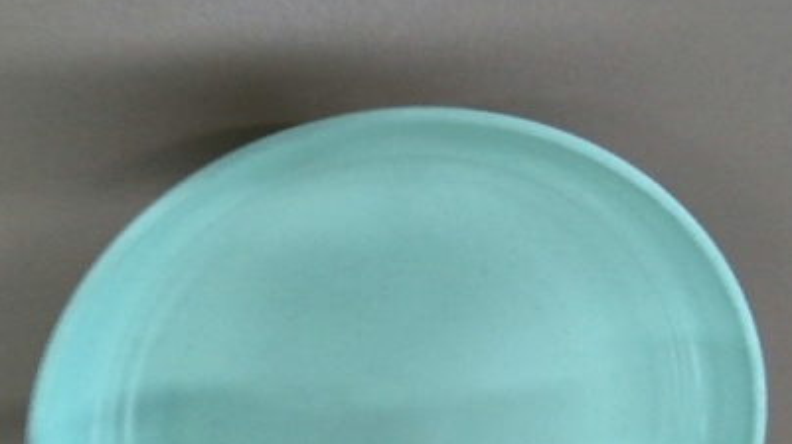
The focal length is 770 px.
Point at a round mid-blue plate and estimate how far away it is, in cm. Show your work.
Location: (449, 324)
Edge pixels: (40, 370), (762, 389)
Apparent size = √((762 − 40)² + (389 − 370)²) = 722 px
Physical size ≈ 18.8 cm
Depth = focal length × physical size ÷ apparent size = 770 × 18.8 ÷ 722 = 20.0 cm
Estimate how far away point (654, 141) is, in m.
0.209
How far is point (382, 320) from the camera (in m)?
0.213
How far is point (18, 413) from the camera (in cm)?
21.7
